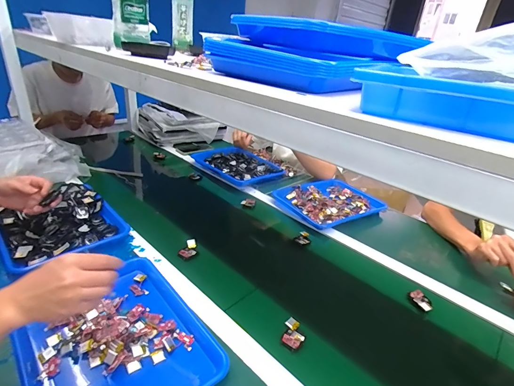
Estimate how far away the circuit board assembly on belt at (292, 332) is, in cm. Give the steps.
Edges: (299, 323), (283, 345)
Real span ≈ 5.0 cm
Apparent span = √((299 - 283)² + (345 - 323)²) = 27 px
Focal length ≈ 310 px
Depth = focal length × real span / apparent span = 310 × 5.0 / 27 = 57.4 cm
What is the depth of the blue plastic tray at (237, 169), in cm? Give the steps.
Edges: (191, 155), (285, 174)
Real span ≈ 38.6 cm
Apparent span = √((285 - 191)² + (174 - 155)²) = 96 px
Depth = focal length × real span / apparent span = 310 × 38.6 / 96 = 124.6 cm
